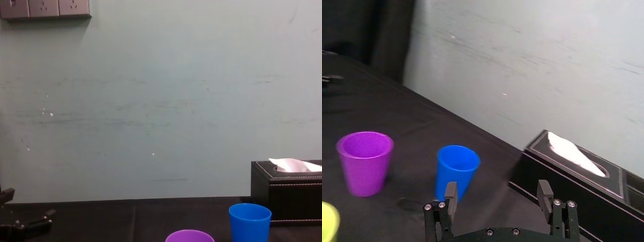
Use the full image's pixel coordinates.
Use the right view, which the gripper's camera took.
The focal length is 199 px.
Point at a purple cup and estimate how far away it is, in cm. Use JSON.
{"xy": [365, 161], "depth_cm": 25.2}
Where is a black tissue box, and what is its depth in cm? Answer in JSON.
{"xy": [573, 166], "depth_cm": 34.9}
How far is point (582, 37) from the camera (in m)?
0.610
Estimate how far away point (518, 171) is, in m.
0.377
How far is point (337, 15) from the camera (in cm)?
71.3
